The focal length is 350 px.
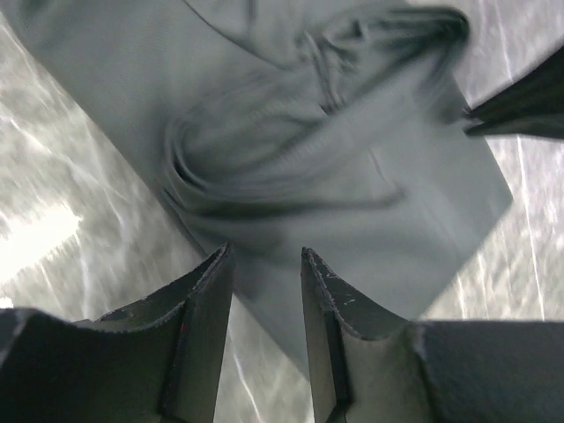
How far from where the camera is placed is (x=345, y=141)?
20.4cm

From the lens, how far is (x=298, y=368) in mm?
209

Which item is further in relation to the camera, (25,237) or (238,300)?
(238,300)

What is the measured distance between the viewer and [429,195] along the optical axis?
255 millimetres

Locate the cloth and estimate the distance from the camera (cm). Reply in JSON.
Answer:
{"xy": [352, 212], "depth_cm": 22.4}

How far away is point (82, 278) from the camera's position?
15.8 cm

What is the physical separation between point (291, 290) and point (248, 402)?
0.067 metres

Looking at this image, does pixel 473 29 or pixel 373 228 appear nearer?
pixel 373 228

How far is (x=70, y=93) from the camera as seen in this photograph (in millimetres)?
154

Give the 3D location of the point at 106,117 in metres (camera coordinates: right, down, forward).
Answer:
(-0.082, -0.045, 0.160)

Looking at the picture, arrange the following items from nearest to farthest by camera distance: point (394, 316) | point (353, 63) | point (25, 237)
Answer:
point (394, 316) → point (25, 237) → point (353, 63)

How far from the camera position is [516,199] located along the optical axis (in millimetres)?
304

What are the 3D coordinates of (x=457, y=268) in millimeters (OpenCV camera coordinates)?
(140, 43, 271)

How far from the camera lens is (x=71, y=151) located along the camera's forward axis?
0.155 metres

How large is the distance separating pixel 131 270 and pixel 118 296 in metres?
0.014

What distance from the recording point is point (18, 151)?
0.479 ft

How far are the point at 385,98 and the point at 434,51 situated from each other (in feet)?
0.156

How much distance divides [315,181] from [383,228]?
0.211 feet
